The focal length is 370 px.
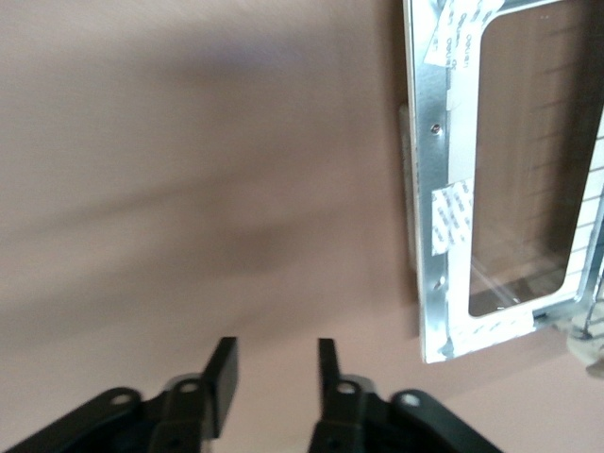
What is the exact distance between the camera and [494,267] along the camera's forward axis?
32.9 cm

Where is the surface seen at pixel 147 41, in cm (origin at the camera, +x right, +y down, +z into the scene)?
(-8.2, -9.7, 18.7)

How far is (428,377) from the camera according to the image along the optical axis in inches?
15.12

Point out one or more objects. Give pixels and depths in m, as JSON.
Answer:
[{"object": "door", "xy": [444, 216], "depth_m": 0.239}]

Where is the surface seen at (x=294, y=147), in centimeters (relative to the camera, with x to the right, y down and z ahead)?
(-0.7, -5.1, 23.3)

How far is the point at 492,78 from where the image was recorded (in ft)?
0.798

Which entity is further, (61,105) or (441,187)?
(441,187)

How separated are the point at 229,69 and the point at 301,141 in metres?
0.060

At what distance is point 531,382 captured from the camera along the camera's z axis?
1.442 ft

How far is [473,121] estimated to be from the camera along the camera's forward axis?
0.210 meters

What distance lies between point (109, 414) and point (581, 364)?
0.544 m

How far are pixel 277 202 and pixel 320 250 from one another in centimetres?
5.3

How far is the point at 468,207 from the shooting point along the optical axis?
24.1 cm

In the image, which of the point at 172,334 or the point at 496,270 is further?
the point at 496,270

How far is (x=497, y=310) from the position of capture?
1.010 feet

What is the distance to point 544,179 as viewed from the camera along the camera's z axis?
29.5 cm

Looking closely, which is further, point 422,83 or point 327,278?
point 327,278

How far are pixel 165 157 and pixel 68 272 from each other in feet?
0.336
